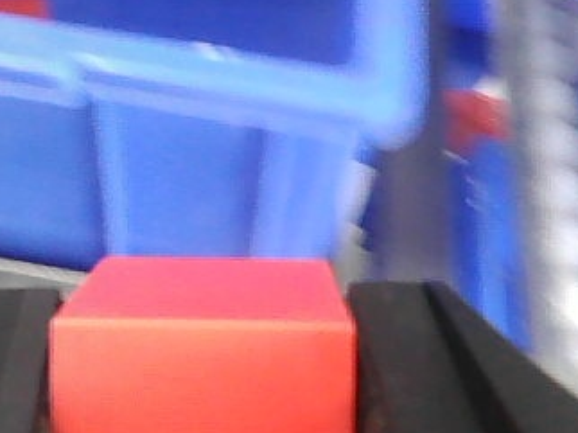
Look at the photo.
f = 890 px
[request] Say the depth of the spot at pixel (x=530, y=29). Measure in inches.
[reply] about 24.0 inches
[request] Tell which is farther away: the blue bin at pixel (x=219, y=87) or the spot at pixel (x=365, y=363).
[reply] the blue bin at pixel (x=219, y=87)
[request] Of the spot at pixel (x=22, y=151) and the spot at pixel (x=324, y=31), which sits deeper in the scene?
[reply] the spot at pixel (x=324, y=31)
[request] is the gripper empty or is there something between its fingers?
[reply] there's something between its fingers, so it isn't empty.
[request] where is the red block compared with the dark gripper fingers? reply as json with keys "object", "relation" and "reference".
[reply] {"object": "red block", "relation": "between", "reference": "dark gripper fingers"}
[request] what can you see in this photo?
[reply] a red block between dark gripper fingers, a blue plastic bin, and some blurry blue, red and grey things in the background.
